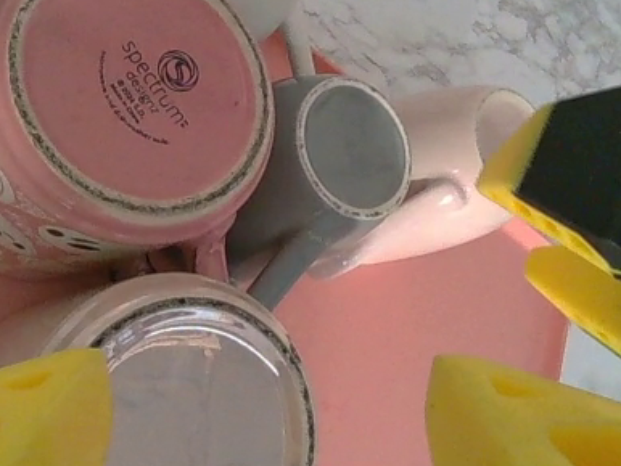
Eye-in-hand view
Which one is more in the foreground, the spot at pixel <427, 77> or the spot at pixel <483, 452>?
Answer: The spot at pixel <483, 452>
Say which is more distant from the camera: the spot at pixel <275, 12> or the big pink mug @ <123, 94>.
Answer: The spot at pixel <275, 12>
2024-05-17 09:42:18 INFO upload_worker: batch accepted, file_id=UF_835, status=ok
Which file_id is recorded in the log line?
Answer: UF_835
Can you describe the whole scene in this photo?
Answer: Several mugs in pink, grey and pale colours are crowded together on a pink surface, with their bases turned towards the camera. White marble-patterned material with grey veins shows behind them. Yellow and black gripper parts reach in from the edges.
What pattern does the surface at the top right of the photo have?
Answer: White marble with grey veins
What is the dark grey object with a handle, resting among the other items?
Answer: It is a grey mug, with its base facing the camera.
